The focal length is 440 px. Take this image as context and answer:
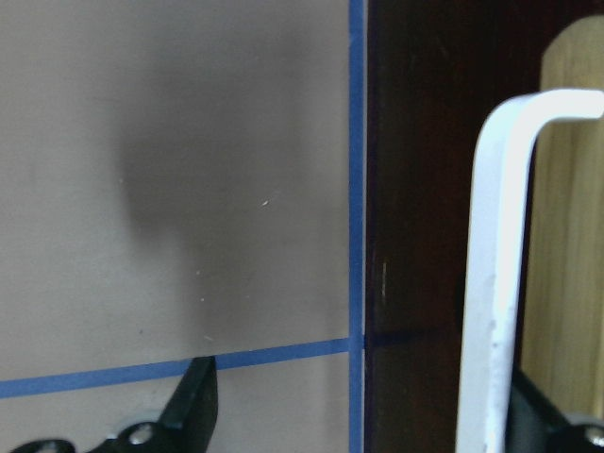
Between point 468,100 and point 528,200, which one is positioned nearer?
point 528,200

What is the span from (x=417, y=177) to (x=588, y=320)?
4.56 inches

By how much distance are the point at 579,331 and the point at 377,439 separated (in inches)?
7.58

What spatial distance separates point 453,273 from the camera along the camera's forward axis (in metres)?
0.207

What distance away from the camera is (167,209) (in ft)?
0.814

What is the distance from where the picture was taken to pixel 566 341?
0.134 metres

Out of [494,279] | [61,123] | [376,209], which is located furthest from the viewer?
[376,209]

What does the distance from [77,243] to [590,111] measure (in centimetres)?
23.7

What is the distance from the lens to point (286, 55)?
0.256 metres

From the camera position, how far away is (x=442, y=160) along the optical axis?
0.208 metres

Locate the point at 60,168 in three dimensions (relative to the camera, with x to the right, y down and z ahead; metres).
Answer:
(-0.128, -0.031, 0.230)

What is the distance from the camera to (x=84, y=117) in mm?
230

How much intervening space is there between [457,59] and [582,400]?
0.465ft

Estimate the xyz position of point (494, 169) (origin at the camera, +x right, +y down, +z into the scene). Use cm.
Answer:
(5.5, -1.7, 12.7)

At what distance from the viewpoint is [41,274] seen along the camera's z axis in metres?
0.234

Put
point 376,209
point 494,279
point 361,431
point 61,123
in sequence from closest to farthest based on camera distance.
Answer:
point 494,279 < point 61,123 < point 376,209 < point 361,431

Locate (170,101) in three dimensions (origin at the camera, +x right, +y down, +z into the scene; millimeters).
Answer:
(-74, -70, 241)

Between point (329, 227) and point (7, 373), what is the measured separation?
0.650 feet

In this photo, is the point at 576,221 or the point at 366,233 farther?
the point at 366,233

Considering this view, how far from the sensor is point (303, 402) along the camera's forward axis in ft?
0.945

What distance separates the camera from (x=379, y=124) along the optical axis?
0.258m

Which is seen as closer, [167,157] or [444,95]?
[444,95]
